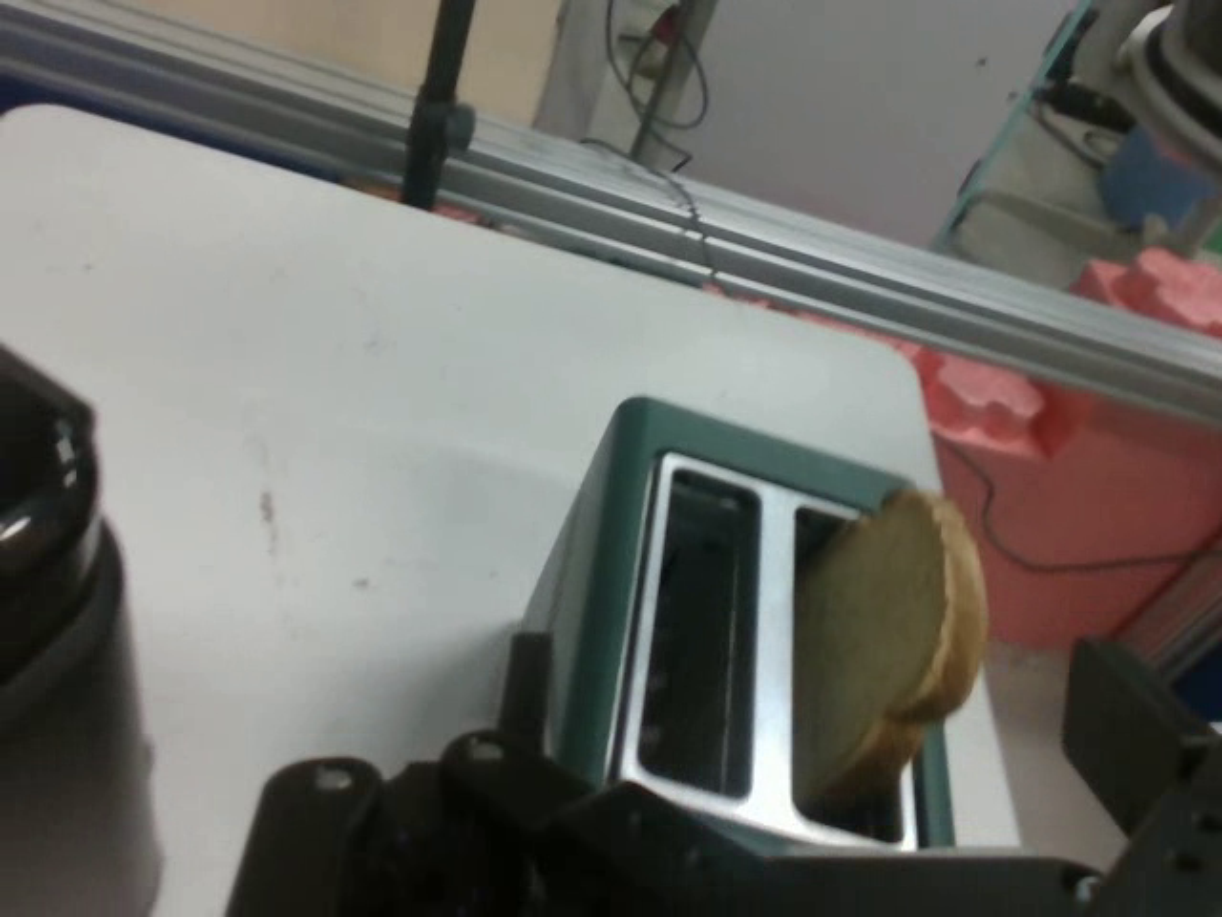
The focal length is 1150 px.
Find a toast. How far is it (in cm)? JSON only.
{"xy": [892, 640], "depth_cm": 36.2}
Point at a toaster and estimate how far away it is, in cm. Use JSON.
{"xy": [594, 591], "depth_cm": 37.6}
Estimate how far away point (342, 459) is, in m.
0.58
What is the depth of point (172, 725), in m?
0.46
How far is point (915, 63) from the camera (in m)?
1.25
